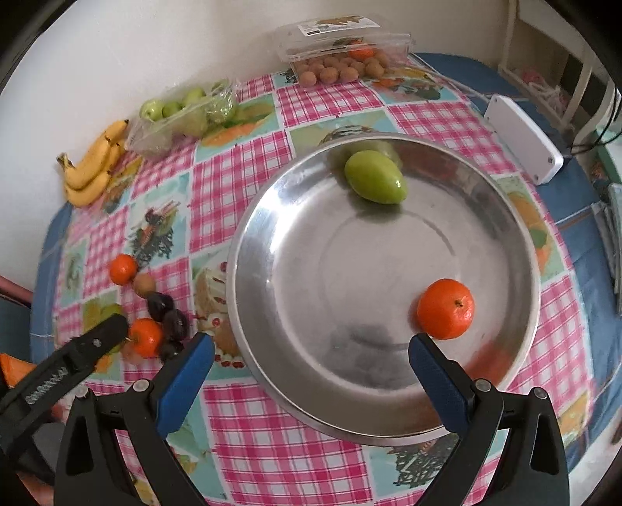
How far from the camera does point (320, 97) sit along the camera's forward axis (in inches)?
9.95

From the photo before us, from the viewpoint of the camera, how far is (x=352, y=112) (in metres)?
0.23

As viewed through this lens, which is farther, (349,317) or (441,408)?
(349,317)

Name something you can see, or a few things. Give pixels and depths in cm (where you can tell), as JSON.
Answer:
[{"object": "green mango", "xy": [375, 177], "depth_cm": 16.9}, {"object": "tangerine", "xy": [445, 308], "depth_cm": 12.6}, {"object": "white box", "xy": [522, 138]}, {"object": "steel bowl", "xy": [295, 373], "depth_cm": 15.0}]

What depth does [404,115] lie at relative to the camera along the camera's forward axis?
21.9 centimetres

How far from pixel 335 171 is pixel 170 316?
0.19m

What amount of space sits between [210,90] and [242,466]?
1.601 ft

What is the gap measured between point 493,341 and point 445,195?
0.420ft

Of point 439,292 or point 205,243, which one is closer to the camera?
point 439,292

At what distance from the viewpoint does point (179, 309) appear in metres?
0.20

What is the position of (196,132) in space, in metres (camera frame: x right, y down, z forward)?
(-0.157, -0.186, 0.265)

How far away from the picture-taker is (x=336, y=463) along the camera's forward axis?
0.13 m

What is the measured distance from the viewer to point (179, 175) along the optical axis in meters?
0.26

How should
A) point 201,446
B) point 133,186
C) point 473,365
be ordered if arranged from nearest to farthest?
point 473,365 → point 201,446 → point 133,186

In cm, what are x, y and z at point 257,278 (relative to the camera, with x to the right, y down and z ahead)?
(-3.9, 0.8, 17.5)

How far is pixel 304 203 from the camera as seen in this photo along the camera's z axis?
199 millimetres

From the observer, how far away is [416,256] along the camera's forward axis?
17.3 cm

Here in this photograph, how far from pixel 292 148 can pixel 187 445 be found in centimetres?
31.6
